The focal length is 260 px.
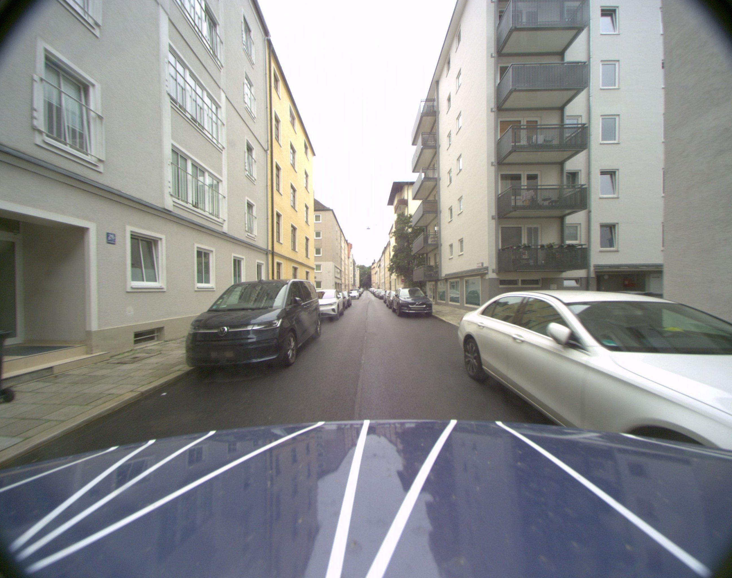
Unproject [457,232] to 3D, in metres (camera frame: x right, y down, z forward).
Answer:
(6.22, -4.15, 17.85)

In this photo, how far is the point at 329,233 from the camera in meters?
42.1

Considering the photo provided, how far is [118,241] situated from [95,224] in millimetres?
548

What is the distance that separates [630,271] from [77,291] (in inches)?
803

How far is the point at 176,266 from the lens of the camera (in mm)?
7821

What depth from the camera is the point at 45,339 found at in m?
5.36

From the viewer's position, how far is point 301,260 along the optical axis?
22.4 metres

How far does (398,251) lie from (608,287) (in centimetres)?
2671

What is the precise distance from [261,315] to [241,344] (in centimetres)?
91

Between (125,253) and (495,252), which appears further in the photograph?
(495,252)

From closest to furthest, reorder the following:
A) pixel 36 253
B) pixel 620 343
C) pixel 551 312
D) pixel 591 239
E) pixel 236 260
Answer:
1. pixel 551 312
2. pixel 620 343
3. pixel 36 253
4. pixel 236 260
5. pixel 591 239

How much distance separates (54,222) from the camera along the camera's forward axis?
4.77 meters

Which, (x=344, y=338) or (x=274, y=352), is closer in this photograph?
(x=274, y=352)

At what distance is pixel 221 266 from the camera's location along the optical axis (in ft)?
33.5

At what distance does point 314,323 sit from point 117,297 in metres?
4.66

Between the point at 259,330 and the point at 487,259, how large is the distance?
12.2 metres

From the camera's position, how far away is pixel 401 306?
46.2 ft

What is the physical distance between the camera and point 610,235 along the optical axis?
48.1 ft

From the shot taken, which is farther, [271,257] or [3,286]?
[271,257]

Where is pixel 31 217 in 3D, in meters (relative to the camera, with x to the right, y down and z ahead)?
(-5.81, -1.29, 4.45)

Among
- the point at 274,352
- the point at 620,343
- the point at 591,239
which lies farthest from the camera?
the point at 591,239

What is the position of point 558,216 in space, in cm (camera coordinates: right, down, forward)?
(944, -373, 1273)

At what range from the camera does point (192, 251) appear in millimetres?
8503
